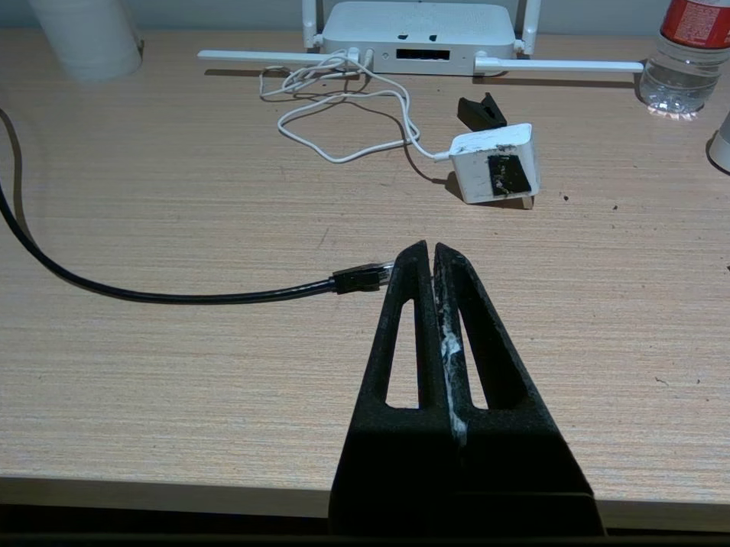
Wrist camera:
Tell me the distance from the viewpoint to point (x=725, y=211).
Approximately 389 mm
Under 200 mm from the camera, point (x=582, y=271)?
No
Find the distance between point (x=420, y=160) and point (x=329, y=109).
Approximately 124 mm
I'd like to know the distance between point (x=601, y=168) and point (x=582, y=271).
Approximately 147 mm
How far from point (x=725, y=211) is point (x=66, y=460)?
Approximately 483 mm
